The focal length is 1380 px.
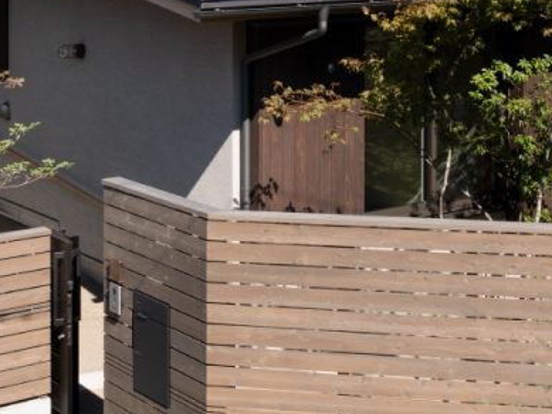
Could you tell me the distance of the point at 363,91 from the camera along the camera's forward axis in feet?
36.7

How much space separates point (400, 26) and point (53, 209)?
16.1 ft

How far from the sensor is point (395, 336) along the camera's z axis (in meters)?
7.59

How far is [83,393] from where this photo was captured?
1076cm

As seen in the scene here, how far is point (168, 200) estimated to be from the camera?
8145 mm

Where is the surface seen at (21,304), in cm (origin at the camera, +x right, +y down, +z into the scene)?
(-172, 66, 965)

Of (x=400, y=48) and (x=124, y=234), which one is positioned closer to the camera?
(x=124, y=234)

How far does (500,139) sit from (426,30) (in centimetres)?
103

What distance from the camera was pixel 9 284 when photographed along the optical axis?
31.3ft

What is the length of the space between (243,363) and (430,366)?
106 centimetres

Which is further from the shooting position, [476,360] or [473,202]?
[473,202]

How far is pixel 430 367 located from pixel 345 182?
399 centimetres

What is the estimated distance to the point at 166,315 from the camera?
8261 millimetres

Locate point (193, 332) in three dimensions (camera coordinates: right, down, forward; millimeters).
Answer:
(-464, 713, 7998)

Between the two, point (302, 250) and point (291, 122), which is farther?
point (291, 122)

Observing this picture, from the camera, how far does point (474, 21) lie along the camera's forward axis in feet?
34.0

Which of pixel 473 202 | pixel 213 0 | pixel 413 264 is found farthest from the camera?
pixel 473 202

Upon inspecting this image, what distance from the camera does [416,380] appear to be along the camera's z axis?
25.0 ft

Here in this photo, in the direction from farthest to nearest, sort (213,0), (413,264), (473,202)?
(473,202) > (213,0) > (413,264)

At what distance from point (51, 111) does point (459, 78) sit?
4.30 metres

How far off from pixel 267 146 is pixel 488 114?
70.8 inches

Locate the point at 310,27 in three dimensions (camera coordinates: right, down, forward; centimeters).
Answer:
(28, -147, 1126)

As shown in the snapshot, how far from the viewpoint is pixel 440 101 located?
35.5 ft
